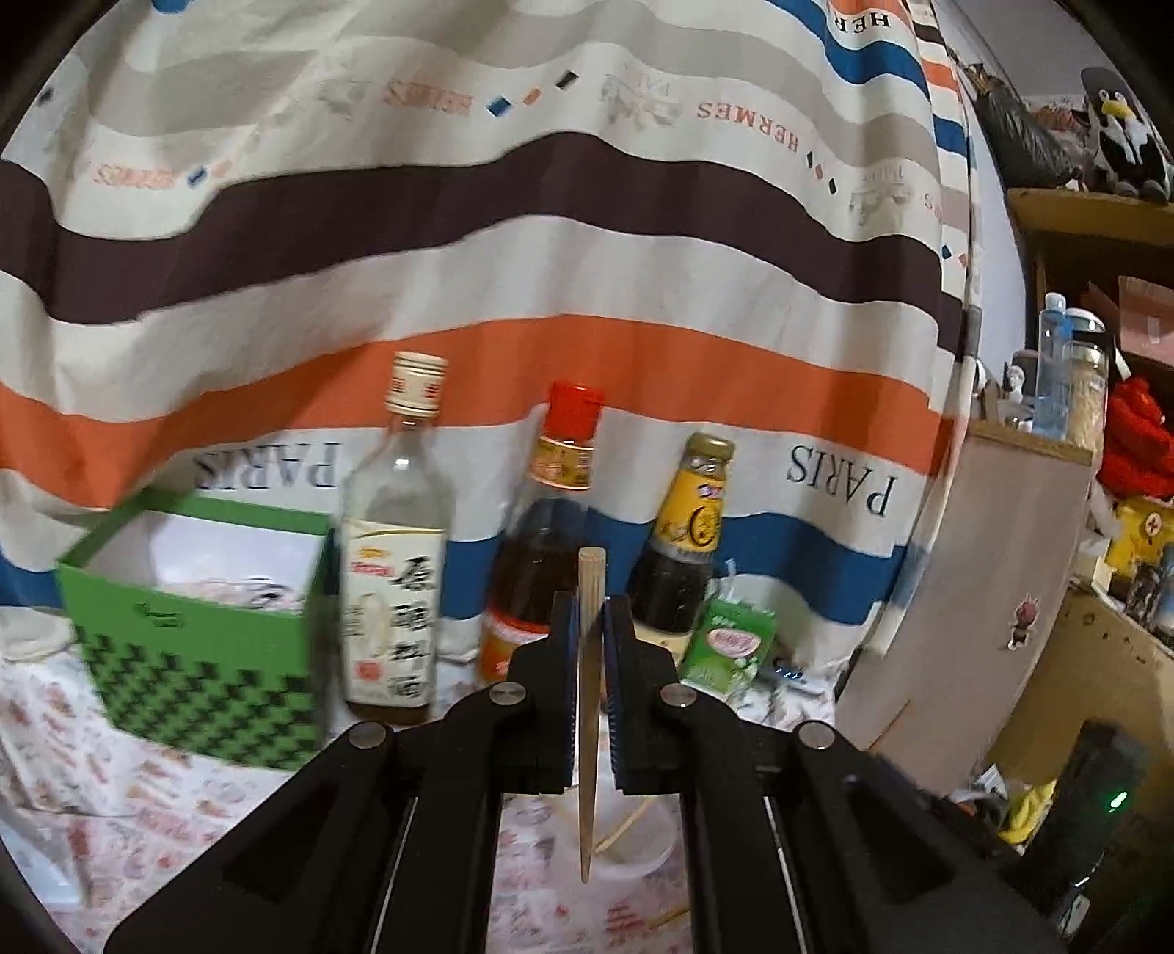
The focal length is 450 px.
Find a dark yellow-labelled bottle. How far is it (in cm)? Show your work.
Position in the image: (687, 544)
Edges: (651, 629), (720, 438)
Size in pixels = sqrt((720 - 651)**2 + (629 - 438)**2) = 203 px
Actual size ~ 14.8 cm
Depth = focal length * actual size / size in pixels = 450 * 14.8 / 203 = 32.8 cm
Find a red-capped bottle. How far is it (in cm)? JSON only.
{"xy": [544, 536], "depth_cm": 28.8}
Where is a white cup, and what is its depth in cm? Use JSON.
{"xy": [633, 845], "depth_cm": 26.9}
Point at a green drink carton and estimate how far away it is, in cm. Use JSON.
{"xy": [727, 646], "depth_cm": 36.7}
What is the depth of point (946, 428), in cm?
35.1
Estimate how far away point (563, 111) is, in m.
0.215
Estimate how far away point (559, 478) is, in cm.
27.7
